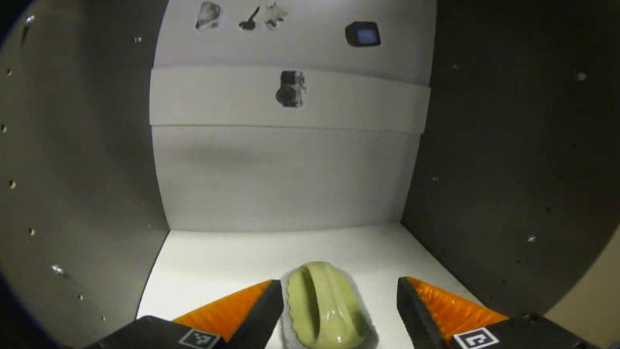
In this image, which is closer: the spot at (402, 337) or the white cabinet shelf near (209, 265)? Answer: The spot at (402, 337).
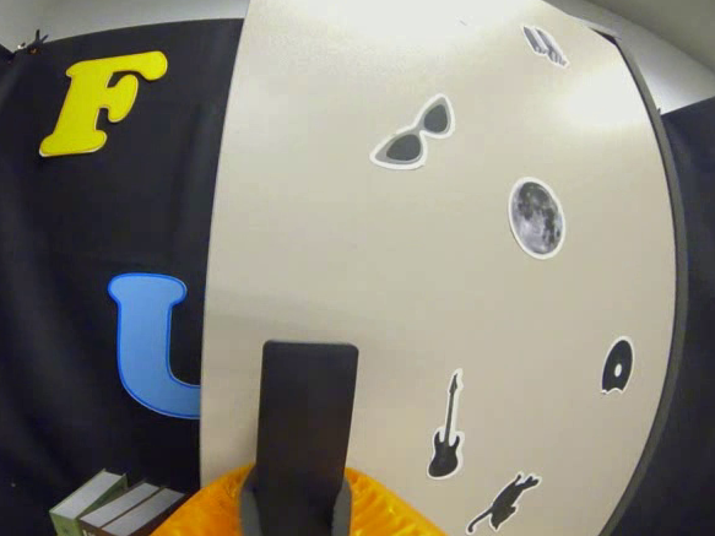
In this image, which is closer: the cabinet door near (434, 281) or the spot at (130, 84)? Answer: The cabinet door near (434, 281).
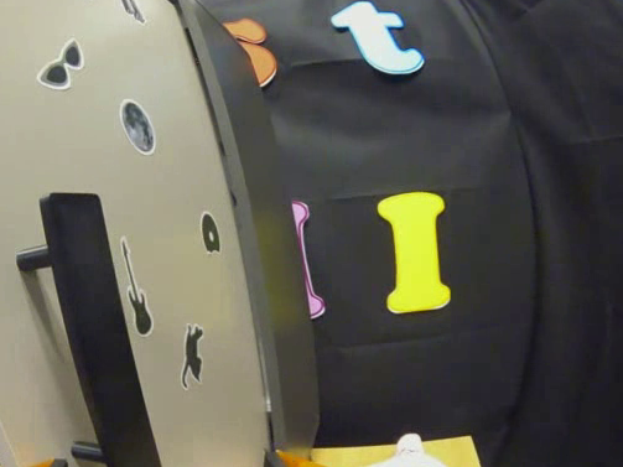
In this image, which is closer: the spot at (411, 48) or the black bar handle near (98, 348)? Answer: The black bar handle near (98, 348).
